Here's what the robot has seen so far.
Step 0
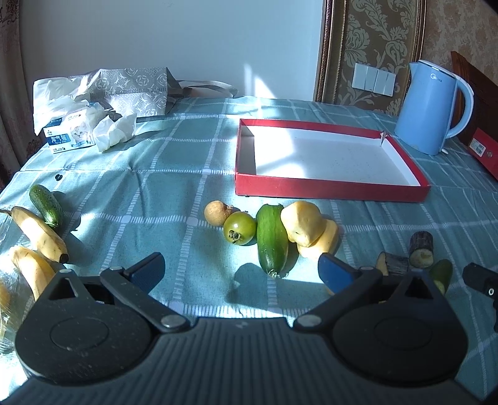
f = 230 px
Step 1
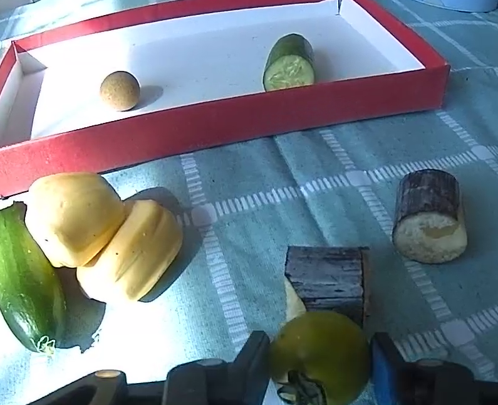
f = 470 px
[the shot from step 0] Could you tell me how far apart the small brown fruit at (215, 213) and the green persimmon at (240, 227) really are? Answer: ~3.7 centimetres
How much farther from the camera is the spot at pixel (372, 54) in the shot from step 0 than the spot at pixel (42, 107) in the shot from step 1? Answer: 24.0 centimetres
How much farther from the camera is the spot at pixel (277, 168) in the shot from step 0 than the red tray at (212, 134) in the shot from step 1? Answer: 7.9 centimetres
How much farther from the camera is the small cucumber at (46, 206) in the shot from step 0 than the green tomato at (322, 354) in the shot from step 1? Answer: 10.3 centimetres
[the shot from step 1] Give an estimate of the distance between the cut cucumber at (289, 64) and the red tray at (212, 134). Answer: ~7.2 centimetres
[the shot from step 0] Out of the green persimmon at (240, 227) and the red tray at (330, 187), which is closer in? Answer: the green persimmon
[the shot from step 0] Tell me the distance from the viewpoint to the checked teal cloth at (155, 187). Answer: ~30.8 centimetres
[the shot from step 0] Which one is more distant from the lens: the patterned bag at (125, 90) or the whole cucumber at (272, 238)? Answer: the patterned bag
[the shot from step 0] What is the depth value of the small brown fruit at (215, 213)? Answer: ~24.9 centimetres
